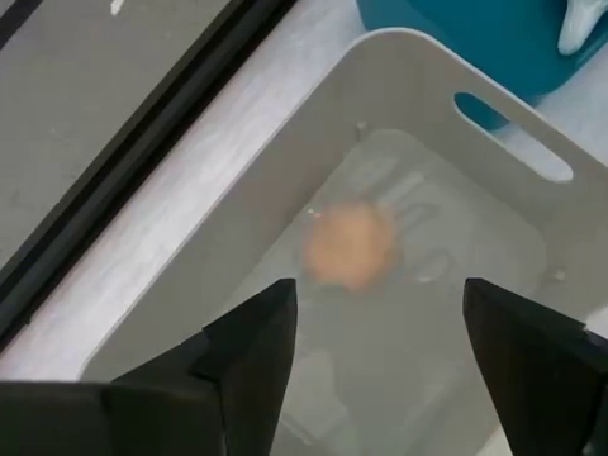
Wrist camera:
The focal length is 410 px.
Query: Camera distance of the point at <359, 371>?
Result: 21.3 cm.
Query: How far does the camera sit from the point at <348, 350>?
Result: 21.5 cm.
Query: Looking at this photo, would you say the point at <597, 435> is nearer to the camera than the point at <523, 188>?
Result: Yes.
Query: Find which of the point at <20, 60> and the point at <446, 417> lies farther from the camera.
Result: The point at <20, 60>.
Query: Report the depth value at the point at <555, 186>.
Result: 16.7 cm.
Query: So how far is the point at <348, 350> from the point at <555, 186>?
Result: 12.8 cm.
